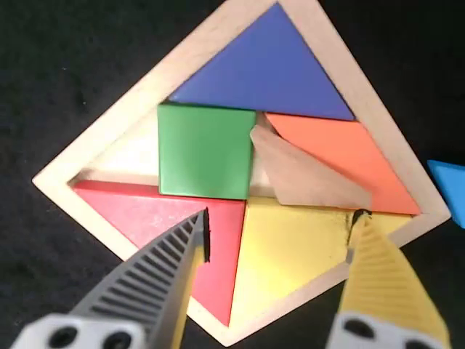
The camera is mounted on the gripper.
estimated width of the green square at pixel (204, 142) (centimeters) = 3.4
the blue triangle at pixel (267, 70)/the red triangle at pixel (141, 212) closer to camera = blue triangle
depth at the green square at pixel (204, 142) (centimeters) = 12.1
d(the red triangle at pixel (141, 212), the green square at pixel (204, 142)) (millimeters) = 39
